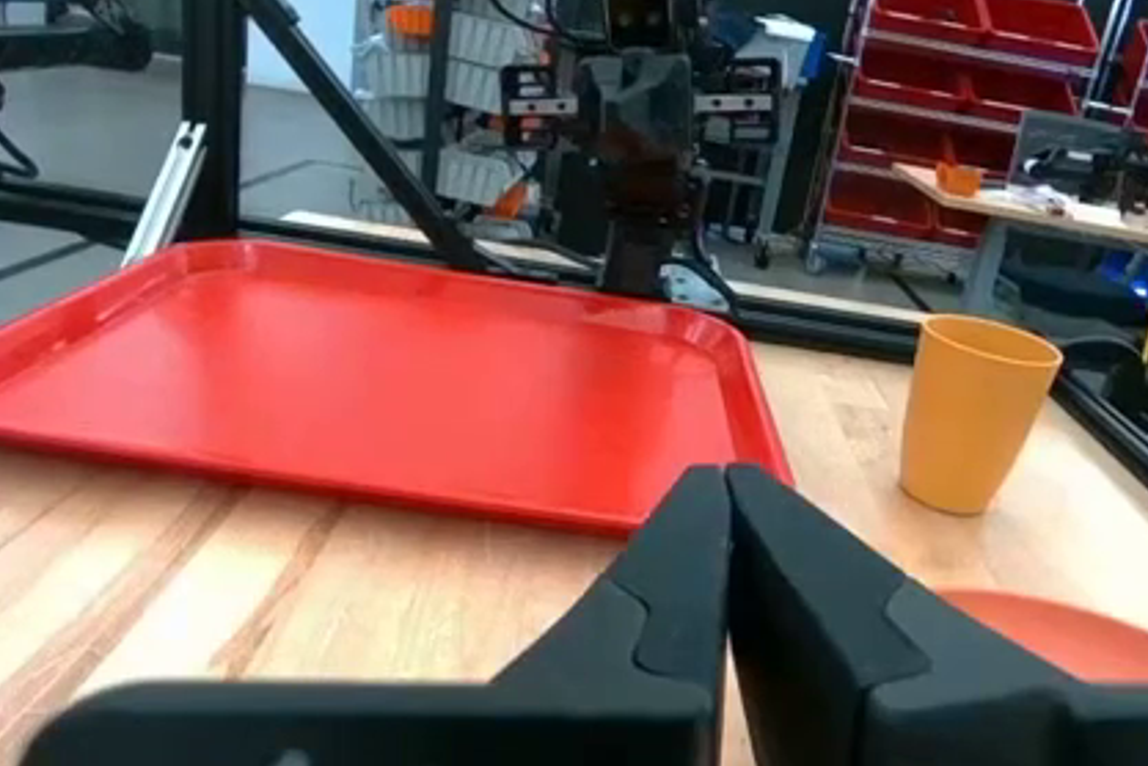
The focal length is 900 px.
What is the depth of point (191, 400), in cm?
48.5
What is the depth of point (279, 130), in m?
4.142
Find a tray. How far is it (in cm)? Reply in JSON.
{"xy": [403, 384], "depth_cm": 54.9}
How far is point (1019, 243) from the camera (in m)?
3.051
